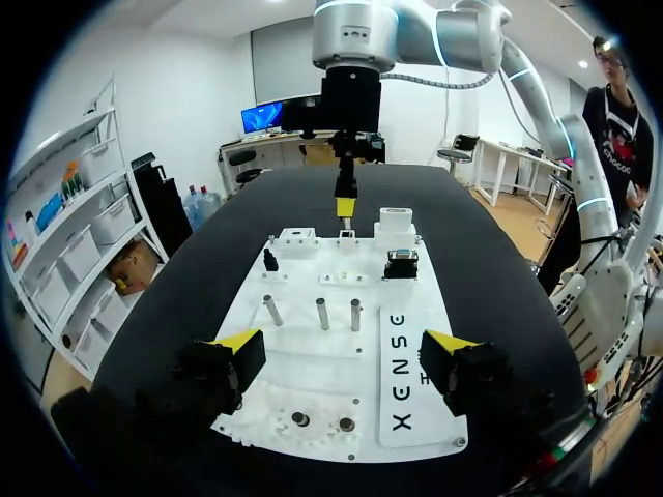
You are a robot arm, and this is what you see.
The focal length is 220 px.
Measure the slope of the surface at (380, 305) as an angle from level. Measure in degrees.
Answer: roughly 0°
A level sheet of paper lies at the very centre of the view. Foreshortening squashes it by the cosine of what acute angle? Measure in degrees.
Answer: roughly 55°
